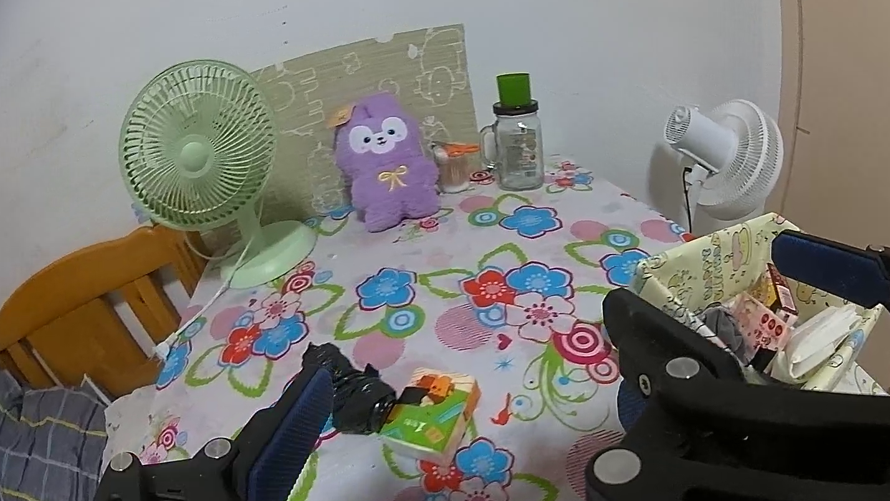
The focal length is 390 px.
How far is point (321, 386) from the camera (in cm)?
10.5
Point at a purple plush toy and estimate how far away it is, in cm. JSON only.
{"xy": [394, 181], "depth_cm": 54.2}
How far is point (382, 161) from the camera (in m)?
0.538
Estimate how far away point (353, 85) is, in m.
0.572
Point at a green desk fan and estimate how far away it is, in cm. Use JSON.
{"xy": [196, 138], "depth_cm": 33.1}
